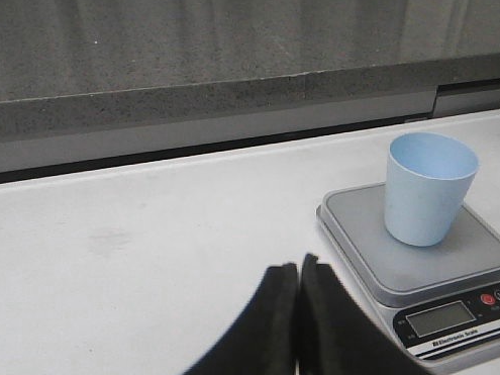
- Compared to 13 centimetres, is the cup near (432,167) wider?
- no
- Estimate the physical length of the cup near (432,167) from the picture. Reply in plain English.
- I make the cup near (432,167) about 10 centimetres.
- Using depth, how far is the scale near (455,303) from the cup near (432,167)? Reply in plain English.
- My estimate is 12 centimetres.
